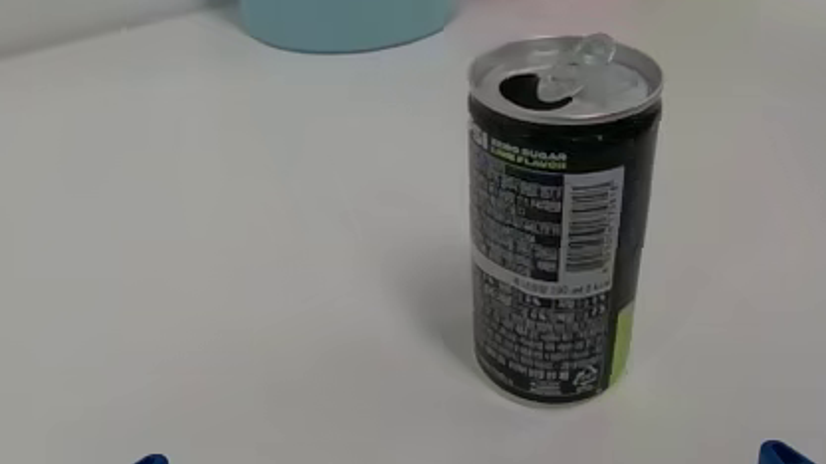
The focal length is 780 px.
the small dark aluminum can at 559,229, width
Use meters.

~0.050 metres

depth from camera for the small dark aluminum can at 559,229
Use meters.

~0.207 metres

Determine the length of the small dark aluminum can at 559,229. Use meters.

~0.112 metres

